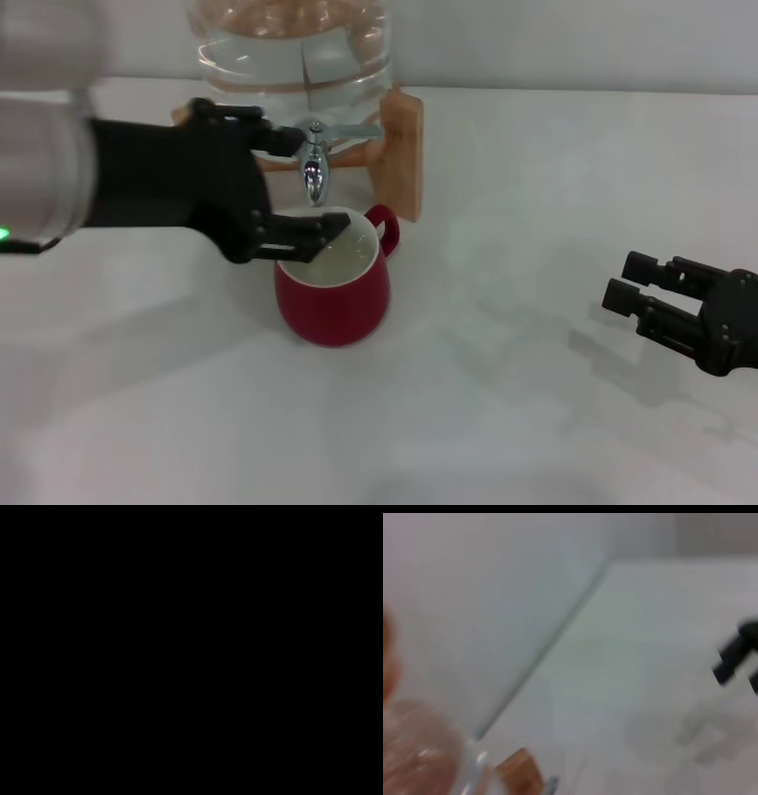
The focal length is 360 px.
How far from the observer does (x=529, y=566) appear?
1.878 feet

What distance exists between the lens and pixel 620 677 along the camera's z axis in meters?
0.569

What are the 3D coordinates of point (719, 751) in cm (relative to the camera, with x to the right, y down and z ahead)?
(18.2, 11.4, 43.0)

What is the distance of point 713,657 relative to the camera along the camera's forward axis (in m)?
0.554

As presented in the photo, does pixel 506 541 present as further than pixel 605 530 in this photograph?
No

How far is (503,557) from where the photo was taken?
1.724 feet

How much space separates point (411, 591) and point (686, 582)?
1.789 ft

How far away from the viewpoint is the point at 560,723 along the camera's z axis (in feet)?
1.712

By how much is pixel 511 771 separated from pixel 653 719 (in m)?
0.246

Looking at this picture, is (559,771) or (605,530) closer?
(559,771)

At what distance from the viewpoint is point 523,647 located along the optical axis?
1.941 ft

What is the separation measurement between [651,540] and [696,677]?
537 millimetres

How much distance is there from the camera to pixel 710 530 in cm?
97.4

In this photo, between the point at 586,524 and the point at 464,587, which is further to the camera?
the point at 586,524

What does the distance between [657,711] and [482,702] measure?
25.2 cm

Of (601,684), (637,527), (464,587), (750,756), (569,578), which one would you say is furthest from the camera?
(637,527)

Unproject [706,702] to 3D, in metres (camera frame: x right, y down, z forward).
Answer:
(0.191, 0.064, 0.491)

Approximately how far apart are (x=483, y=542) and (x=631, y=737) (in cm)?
33.0

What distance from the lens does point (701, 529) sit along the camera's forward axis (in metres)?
0.987

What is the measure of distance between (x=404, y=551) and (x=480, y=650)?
16.6 centimetres

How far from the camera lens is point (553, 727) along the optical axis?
0.518 metres

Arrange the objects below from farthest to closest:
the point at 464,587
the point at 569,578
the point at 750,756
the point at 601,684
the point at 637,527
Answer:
the point at 637,527 > the point at 569,578 > the point at 601,684 > the point at 464,587 > the point at 750,756

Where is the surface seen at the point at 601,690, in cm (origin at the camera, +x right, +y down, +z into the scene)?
(5.4, 5.4, 55.5)
